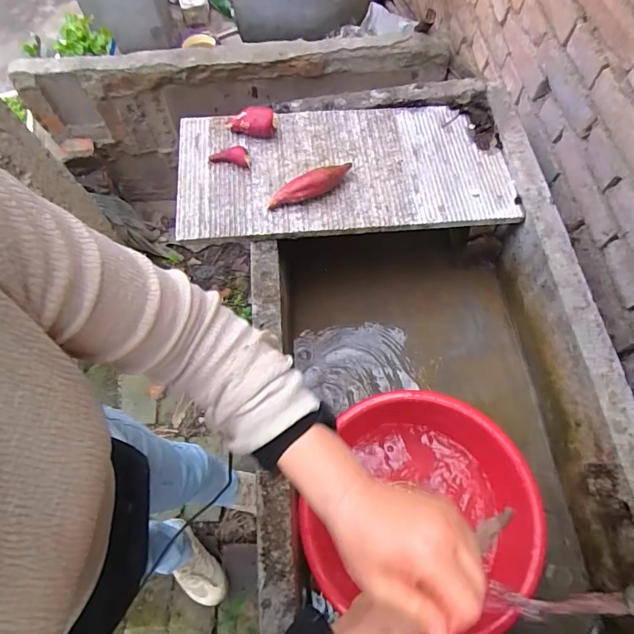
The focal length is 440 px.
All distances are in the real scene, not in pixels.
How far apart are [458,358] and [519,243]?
24.2 cm

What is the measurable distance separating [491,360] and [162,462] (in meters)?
0.628

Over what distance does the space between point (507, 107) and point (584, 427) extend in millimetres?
599

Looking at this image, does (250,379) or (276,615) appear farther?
(276,615)

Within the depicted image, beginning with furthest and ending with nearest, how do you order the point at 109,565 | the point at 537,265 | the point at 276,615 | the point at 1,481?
the point at 537,265 → the point at 276,615 → the point at 109,565 → the point at 1,481

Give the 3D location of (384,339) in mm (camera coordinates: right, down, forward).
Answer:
(135, 46, 886)

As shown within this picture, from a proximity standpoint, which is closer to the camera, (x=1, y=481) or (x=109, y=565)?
(x=1, y=481)

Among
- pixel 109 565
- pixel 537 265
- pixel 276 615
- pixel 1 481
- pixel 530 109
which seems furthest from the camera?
pixel 530 109

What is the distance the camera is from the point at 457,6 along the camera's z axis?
1.266 meters

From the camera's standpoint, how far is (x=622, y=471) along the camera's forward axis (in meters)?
0.576

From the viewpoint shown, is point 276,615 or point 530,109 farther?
point 530,109

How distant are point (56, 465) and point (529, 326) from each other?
771 mm

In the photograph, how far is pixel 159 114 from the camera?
53.23 inches

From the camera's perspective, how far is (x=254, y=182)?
780 millimetres

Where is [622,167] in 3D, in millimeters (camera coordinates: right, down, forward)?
(488, -239, 702)

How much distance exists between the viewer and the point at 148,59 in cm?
123.1

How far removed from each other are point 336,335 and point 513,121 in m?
0.525

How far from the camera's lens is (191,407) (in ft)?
4.493

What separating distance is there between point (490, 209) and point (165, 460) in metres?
0.702

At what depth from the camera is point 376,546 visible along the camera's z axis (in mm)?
309

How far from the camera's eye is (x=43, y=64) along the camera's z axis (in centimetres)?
117.8

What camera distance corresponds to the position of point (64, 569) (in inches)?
10.92

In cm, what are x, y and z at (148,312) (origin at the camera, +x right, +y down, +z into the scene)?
(-12.3, -0.3, 32.1)
